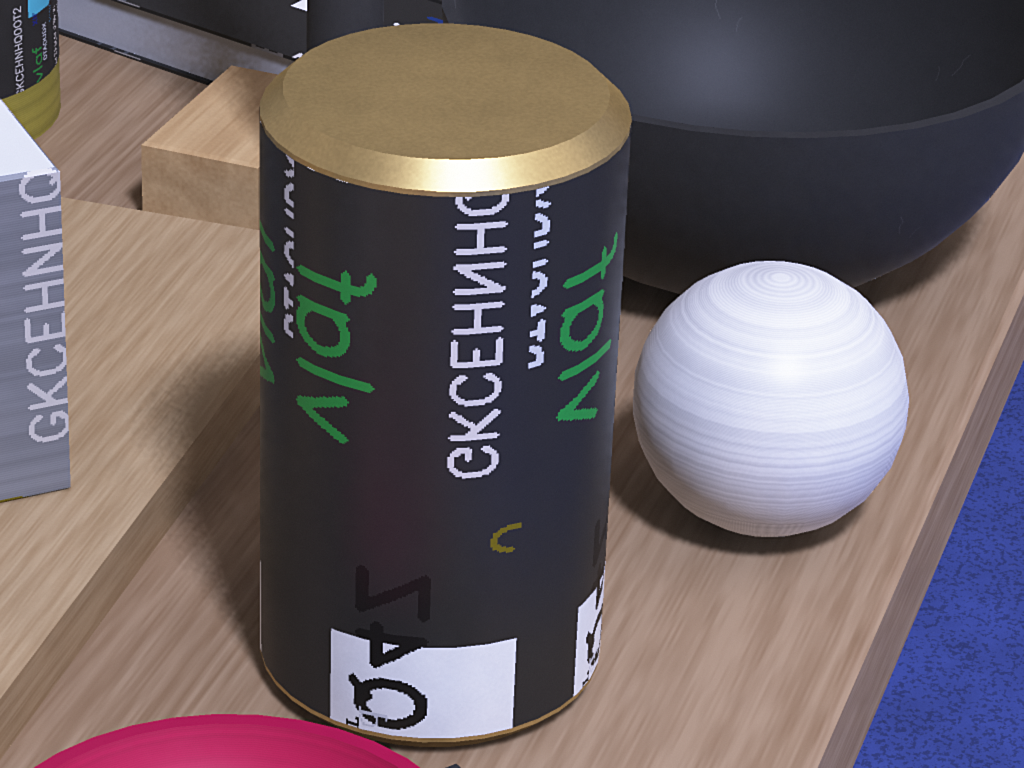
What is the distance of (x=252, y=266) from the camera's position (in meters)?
0.758

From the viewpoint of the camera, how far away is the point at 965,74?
2.675ft

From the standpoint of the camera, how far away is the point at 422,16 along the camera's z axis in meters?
0.879

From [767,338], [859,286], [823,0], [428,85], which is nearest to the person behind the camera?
[428,85]

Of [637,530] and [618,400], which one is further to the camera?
[618,400]

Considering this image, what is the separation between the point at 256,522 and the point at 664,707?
0.103m

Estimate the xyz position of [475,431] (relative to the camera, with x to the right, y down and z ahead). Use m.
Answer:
(-0.006, 0.008, 0.583)

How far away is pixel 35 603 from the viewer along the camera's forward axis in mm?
634

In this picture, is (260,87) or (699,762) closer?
(699,762)

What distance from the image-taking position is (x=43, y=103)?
0.842 meters

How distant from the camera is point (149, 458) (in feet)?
2.239

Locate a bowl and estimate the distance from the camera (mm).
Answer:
(795, 84), 842 mm

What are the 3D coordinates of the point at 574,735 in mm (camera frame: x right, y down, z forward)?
(12, 66, 625)

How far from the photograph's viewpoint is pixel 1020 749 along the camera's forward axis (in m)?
1.858

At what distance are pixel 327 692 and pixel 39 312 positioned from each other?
0.097 meters

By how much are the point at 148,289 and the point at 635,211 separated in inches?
4.39

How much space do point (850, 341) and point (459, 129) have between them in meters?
0.123

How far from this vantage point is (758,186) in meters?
0.720
